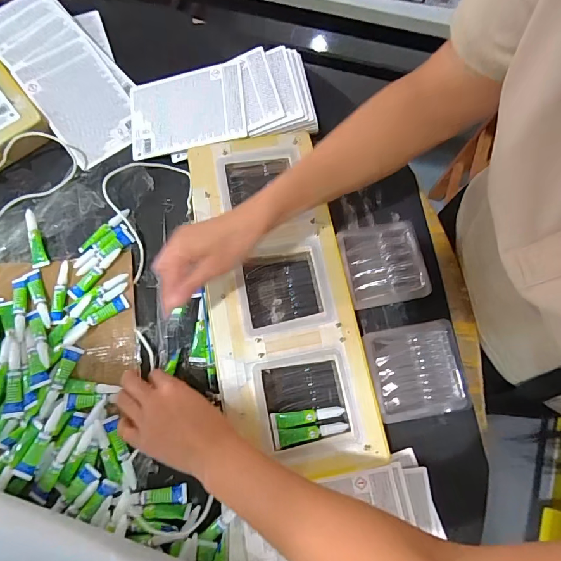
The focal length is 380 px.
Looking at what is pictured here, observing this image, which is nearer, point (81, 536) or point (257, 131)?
point (81, 536)

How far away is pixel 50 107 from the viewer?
530 mm

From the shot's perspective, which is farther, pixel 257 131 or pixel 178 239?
pixel 257 131

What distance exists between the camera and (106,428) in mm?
427

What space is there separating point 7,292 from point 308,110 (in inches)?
17.77

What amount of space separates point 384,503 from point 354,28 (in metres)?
0.753

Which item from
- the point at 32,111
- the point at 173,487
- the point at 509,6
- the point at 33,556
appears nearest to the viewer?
the point at 509,6

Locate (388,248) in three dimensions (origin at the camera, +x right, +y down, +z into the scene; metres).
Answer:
(0.142, -0.042, 0.499)

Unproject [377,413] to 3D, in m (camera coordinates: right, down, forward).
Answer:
(0.108, 0.149, 0.424)

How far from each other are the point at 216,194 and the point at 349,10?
43.7 cm

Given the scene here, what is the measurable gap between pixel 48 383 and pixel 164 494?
0.593 feet

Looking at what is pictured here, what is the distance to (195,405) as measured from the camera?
1.227 feet

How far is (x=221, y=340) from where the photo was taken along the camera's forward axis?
0.443 m

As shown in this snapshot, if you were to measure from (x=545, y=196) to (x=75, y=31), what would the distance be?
0.641 metres

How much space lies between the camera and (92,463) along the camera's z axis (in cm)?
41.9

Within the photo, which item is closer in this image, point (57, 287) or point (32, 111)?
point (57, 287)

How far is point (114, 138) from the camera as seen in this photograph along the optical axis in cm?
54.2

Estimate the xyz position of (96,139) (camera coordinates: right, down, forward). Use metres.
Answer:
(-0.260, -0.199, 0.536)

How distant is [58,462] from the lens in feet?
1.353

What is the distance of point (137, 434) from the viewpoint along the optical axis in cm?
37.1

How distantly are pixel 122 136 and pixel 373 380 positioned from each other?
0.478m

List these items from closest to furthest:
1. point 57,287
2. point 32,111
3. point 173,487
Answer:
point 173,487
point 57,287
point 32,111

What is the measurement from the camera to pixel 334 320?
17.60 inches
